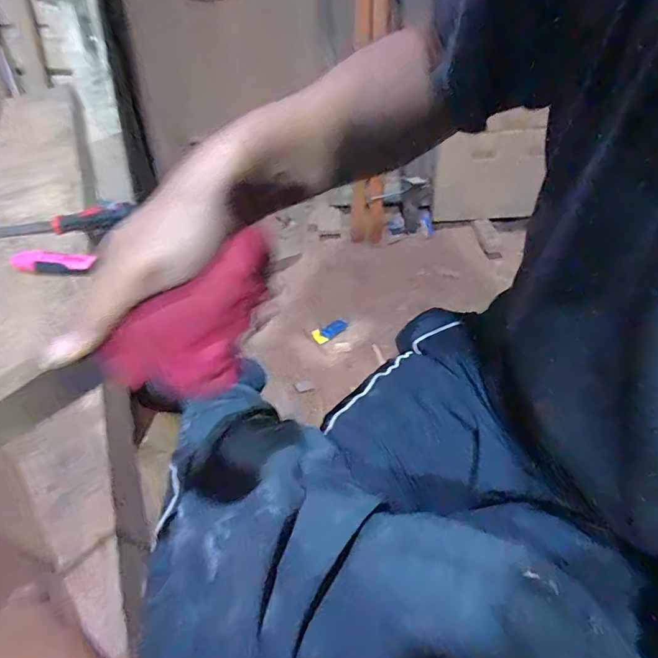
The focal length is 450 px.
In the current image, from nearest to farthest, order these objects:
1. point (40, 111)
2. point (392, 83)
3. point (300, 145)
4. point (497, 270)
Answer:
point (300, 145) → point (392, 83) → point (40, 111) → point (497, 270)

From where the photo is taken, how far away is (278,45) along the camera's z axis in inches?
56.51

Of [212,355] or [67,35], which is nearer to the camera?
[212,355]

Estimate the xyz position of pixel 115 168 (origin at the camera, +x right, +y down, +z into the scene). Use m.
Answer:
(-0.688, -0.518, 1.454)

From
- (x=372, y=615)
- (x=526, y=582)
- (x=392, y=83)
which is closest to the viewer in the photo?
(x=372, y=615)

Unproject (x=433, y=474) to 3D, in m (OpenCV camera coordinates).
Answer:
(0.091, 0.127, 0.388)

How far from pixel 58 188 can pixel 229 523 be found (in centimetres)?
60.2

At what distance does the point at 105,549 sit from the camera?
296 millimetres

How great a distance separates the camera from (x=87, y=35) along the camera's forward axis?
1.32 m

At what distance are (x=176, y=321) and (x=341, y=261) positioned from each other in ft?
4.44

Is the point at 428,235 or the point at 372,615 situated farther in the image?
the point at 428,235

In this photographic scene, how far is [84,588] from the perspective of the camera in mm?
281

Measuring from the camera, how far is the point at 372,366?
57.91 inches

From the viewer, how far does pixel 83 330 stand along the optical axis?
21.7cm

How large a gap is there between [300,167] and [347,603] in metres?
0.26

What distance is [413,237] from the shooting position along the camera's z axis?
1771mm

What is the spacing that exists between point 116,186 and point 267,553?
60.23 inches

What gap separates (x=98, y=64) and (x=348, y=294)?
41.97 inches

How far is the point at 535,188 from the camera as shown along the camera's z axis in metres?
1.75

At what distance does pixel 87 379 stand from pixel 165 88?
1187mm

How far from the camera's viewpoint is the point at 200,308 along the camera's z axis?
0.24 metres

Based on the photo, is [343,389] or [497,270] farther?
[497,270]

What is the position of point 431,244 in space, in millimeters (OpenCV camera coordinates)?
(402, -325, 1737)
